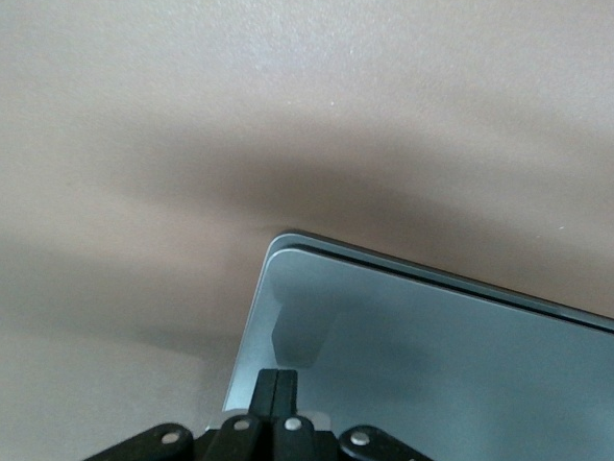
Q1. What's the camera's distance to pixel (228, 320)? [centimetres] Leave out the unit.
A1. 18.1

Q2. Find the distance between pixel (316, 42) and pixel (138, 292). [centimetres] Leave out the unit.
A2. 12.6

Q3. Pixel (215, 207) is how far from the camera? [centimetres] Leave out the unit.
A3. 16.3

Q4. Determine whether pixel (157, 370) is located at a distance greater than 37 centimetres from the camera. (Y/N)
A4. N

